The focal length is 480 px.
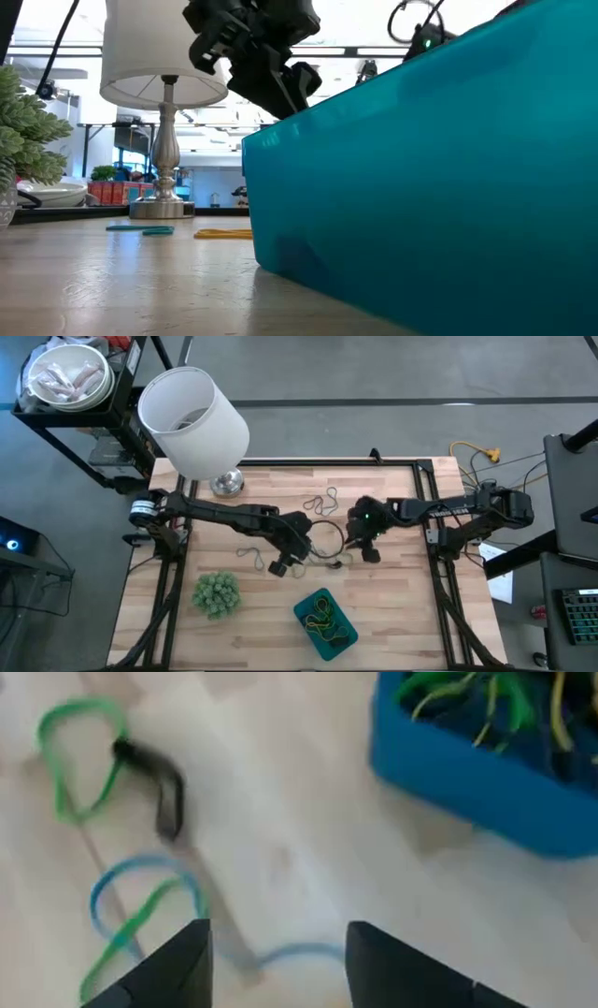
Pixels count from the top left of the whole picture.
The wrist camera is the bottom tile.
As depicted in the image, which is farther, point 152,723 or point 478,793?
point 152,723

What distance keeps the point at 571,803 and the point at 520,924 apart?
0.231 feet

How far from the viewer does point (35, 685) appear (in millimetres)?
247

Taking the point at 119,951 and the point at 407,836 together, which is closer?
the point at 119,951

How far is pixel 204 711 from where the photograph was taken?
248mm

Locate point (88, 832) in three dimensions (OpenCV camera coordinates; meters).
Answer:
(-0.103, -0.004, 0.226)

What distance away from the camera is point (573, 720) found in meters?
0.23

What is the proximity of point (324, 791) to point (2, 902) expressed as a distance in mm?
165

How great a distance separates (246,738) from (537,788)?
0.435ft

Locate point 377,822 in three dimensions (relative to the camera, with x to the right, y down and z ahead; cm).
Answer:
(3.6, -0.8, 23.7)

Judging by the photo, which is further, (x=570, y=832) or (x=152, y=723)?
(x=152, y=723)

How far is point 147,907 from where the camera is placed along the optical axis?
8.54 inches

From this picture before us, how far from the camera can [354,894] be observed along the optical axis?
226 mm

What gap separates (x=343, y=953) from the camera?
21.8cm

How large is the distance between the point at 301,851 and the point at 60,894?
116mm

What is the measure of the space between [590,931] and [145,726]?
0.23 meters

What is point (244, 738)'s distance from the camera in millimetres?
246

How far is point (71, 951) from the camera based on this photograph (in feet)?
0.68

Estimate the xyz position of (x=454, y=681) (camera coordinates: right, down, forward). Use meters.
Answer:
(0.070, -0.073, 0.234)

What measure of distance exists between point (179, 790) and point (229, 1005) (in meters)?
0.10

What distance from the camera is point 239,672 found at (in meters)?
0.26
